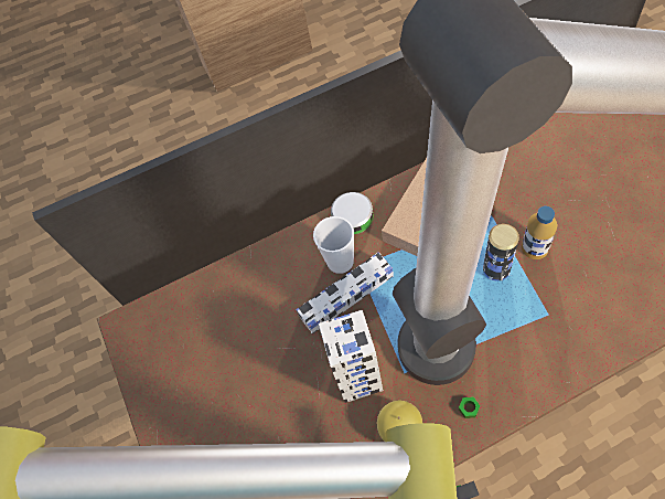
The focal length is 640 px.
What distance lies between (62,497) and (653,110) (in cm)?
66.0

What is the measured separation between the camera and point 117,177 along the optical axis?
1.274 meters

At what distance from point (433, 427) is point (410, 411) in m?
0.403

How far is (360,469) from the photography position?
2.047 ft

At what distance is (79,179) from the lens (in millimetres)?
2584

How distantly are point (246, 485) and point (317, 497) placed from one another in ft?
0.240

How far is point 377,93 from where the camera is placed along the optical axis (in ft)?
4.568

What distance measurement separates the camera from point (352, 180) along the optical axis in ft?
5.290

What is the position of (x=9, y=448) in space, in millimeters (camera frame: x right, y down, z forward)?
(-271, 168, 555)

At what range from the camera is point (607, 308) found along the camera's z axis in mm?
1156

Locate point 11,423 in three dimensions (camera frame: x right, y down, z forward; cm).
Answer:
(-103.1, 56.1, 213.0)

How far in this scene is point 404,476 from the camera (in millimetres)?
635

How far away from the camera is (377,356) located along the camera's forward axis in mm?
1171

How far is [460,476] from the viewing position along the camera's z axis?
6.118 ft

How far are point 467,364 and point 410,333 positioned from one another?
0.114 metres

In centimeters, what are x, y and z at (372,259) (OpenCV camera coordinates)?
(7.7, 2.0, 122.5)

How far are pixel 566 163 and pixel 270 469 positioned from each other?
98.3cm
